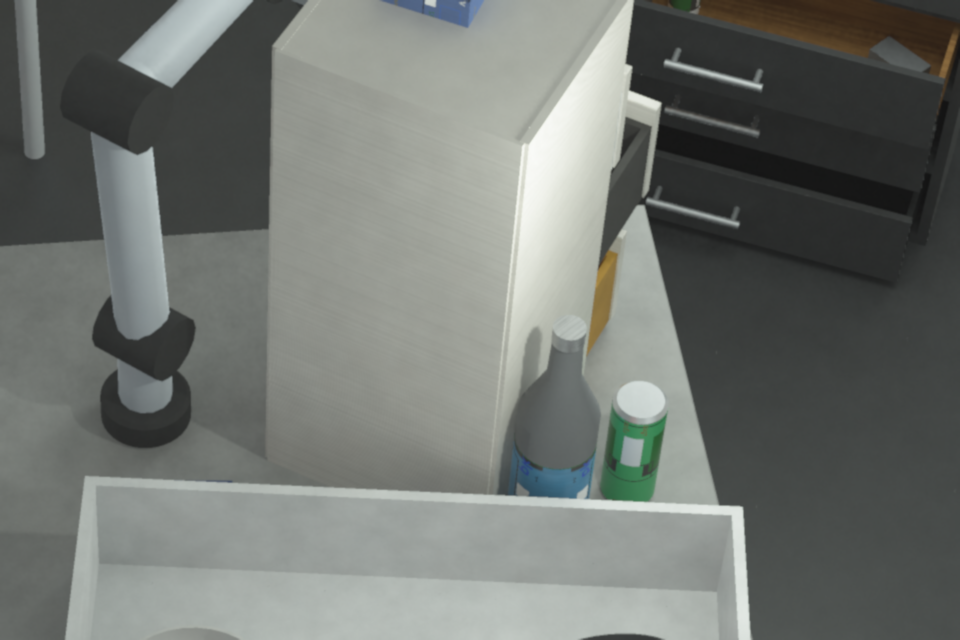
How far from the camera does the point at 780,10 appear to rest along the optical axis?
13.911 feet

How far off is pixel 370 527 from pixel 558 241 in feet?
1.074

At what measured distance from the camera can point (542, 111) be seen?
2577 millimetres

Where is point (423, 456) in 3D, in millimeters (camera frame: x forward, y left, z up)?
(2894, 52, -127)

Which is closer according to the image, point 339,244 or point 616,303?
point 339,244

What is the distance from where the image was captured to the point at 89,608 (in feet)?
9.276

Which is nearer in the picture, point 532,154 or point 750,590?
point 532,154

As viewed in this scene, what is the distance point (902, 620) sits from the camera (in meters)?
3.934

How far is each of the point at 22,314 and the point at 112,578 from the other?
34.6cm

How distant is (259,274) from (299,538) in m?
0.387

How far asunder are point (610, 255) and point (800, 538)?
1042 millimetres

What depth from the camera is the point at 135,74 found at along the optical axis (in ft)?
8.752

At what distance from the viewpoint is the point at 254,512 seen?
9.357 feet

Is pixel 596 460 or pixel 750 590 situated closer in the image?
pixel 596 460

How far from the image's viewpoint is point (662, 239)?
14.267 ft

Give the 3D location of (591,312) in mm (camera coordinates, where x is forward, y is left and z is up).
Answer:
(2992, -107, 7)

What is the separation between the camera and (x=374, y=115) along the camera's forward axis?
260.5cm
